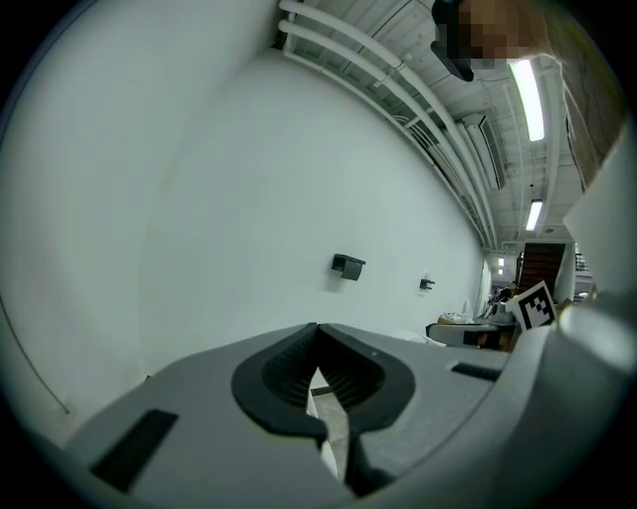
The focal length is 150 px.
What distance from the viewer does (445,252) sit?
1651 mm

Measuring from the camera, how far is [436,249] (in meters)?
1.520

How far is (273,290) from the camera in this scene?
0.774 meters

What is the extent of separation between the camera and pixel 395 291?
1201mm

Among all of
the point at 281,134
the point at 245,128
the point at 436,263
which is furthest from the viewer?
the point at 436,263

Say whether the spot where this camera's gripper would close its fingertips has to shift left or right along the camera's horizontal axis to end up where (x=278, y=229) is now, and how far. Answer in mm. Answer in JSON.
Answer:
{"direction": "left", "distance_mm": 216}

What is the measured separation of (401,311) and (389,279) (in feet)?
1.341

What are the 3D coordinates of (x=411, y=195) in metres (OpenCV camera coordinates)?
(0.905, -0.554, 1.263)

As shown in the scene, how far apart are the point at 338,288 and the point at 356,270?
17.2cm

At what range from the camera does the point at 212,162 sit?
605mm

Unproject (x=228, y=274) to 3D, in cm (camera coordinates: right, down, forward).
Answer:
(-44.1, 11.1, 67.6)

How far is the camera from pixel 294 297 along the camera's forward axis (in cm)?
82.4

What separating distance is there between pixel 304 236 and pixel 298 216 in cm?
11.6

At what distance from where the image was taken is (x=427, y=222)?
1405mm

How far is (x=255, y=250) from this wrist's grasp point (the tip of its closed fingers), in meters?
0.702

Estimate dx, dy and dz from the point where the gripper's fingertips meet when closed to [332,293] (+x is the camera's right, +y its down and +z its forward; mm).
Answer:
(88, 209, 821)

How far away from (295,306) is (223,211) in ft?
2.090

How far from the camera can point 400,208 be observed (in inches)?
46.68

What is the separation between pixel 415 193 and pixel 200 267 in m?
1.814

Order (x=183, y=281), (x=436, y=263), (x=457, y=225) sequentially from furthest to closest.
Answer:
(x=457, y=225)
(x=436, y=263)
(x=183, y=281)

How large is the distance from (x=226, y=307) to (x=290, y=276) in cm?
37.3

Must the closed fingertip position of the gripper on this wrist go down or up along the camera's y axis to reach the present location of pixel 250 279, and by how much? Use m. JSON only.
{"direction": "down", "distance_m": 0.086}

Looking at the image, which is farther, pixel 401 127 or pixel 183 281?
pixel 401 127

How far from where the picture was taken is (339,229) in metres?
0.931

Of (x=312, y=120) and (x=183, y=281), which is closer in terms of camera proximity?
(x=183, y=281)

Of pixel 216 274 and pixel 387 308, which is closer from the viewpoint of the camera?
pixel 216 274

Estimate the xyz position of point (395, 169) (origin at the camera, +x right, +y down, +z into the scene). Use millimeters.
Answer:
(697, -746, 1158)
